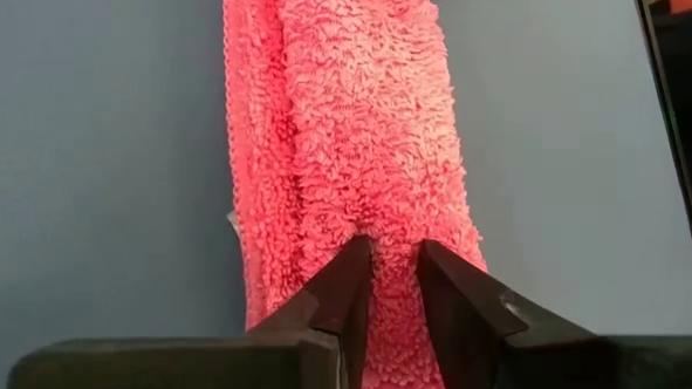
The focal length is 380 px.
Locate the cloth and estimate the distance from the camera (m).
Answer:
(392,287), 0.105 m

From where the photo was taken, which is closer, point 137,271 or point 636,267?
point 137,271

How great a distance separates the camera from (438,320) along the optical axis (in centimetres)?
8.5

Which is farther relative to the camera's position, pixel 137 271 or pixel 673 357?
pixel 137 271

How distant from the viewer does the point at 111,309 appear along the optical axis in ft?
0.33

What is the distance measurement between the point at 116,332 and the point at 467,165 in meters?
0.14

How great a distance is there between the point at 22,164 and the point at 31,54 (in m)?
0.03

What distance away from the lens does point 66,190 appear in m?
0.10

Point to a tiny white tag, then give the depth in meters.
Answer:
[231,220], 0.117 meters

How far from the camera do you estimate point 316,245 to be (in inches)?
4.21

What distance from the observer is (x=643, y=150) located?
259mm

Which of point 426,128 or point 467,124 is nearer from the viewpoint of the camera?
point 426,128

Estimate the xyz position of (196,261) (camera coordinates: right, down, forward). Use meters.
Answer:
(-0.043, 0.020, 0.111)

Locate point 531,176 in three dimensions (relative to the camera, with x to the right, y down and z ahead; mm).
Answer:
(96, -9, 193)

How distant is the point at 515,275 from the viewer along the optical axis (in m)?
0.18

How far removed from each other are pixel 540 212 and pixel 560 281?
0.128 feet

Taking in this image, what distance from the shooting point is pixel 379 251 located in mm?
106

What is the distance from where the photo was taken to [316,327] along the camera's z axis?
0.06 metres
